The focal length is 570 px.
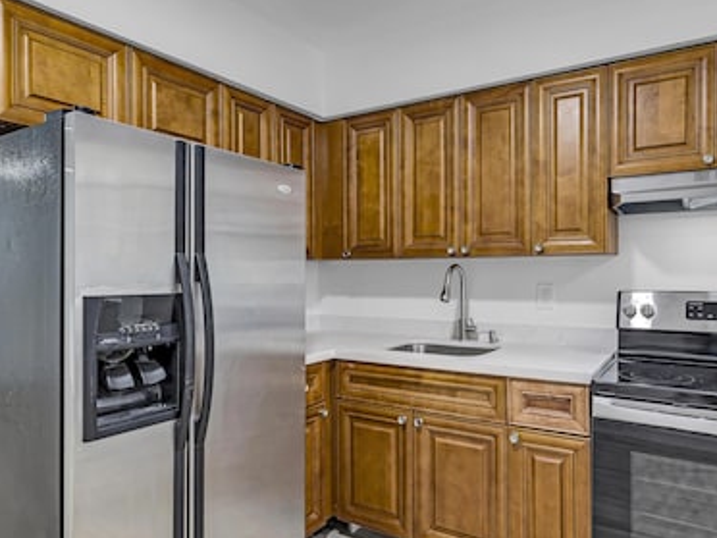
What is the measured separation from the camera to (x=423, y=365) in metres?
2.43

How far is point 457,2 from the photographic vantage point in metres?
2.66

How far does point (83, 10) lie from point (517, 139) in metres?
1.77

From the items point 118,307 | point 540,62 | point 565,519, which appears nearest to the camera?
point 118,307

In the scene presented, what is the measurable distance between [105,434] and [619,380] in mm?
1620

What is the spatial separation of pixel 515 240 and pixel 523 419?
82 cm

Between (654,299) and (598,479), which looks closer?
(598,479)

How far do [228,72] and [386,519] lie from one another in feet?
7.05

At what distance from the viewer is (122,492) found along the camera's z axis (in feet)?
5.41

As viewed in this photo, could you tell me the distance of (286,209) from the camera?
2170 millimetres

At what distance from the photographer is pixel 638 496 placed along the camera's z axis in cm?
181

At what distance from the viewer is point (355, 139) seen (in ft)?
10.3

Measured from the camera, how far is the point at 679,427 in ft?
5.64

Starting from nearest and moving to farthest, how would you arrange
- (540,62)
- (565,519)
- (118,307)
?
(118,307) < (565,519) < (540,62)

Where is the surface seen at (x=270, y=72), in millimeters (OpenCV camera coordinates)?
(-425, -976, 2898)

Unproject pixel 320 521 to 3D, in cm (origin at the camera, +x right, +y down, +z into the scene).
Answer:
(-17, 117, 265)

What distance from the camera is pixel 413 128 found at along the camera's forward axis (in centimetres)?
291

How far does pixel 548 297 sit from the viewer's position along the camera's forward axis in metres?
2.77

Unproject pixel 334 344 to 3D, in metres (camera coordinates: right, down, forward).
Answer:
(-0.11, 0.39, 2.95)

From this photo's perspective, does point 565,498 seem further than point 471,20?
No

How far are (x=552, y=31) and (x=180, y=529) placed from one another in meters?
2.40

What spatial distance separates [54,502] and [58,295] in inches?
21.4

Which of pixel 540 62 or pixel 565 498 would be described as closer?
pixel 565 498
